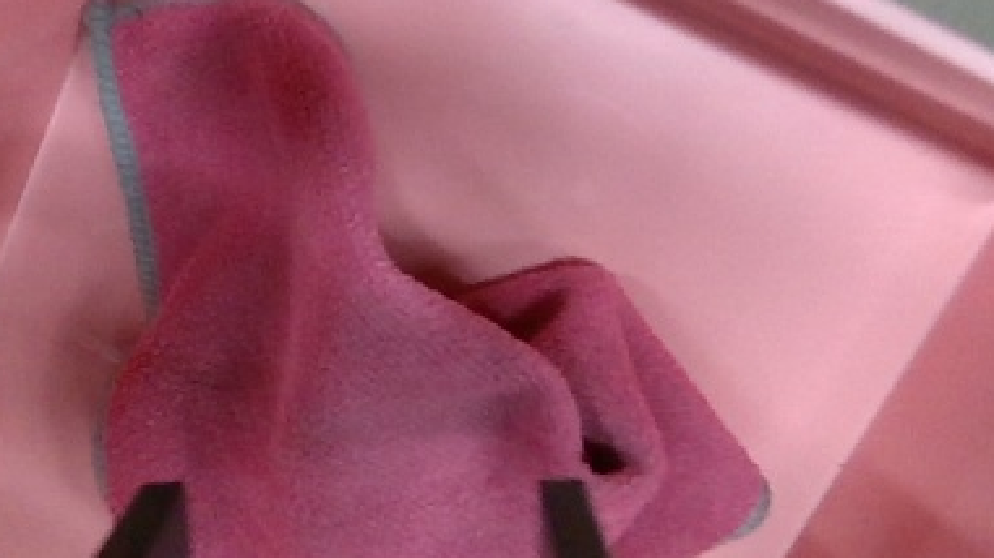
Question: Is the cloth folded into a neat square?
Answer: No, it is lying crumpled.

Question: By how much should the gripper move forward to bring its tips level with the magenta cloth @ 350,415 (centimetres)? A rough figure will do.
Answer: 5 cm

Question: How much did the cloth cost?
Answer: Can't tell from the photo

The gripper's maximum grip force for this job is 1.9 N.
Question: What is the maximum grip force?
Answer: The maximum grip force is 1.9 N.

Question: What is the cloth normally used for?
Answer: Wiping and cleaning surfaces

